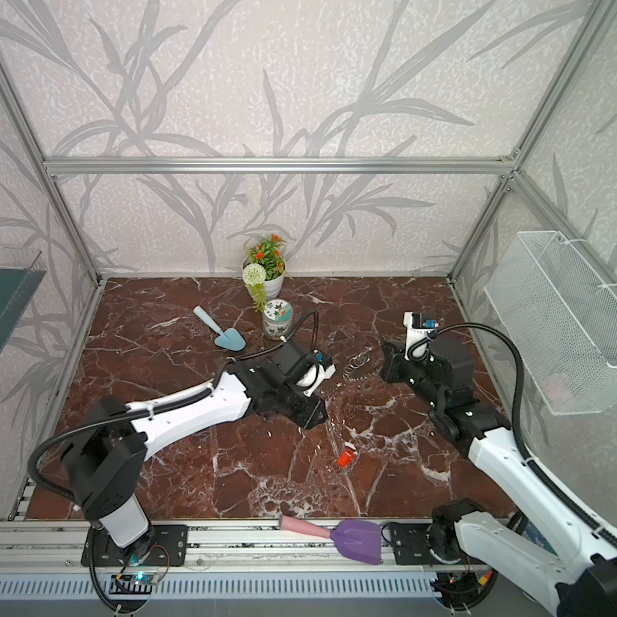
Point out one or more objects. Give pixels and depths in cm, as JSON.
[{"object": "red key tag", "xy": [347, 456], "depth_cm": 86.8}, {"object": "potted plant orange flowers", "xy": [263, 270], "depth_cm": 104.4}, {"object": "purple scoop pink handle", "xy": [360, 540], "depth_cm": 75.1}, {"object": "green circuit board", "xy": [129, 579], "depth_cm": 71.8}, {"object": "white wire basket", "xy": [573, 358], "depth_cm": 79.1}]
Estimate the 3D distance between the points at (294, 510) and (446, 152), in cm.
93.8
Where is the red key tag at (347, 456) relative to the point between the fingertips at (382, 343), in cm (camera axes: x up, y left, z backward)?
-26.4, 6.3, -5.2
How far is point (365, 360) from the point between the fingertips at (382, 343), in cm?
5.4
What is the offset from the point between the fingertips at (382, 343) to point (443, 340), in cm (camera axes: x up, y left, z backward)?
2.1, -4.4, 18.1
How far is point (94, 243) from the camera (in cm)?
117.8
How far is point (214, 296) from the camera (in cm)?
119.4
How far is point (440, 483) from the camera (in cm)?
83.2
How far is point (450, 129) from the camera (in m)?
0.930
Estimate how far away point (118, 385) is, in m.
0.989
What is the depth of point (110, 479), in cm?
43.1
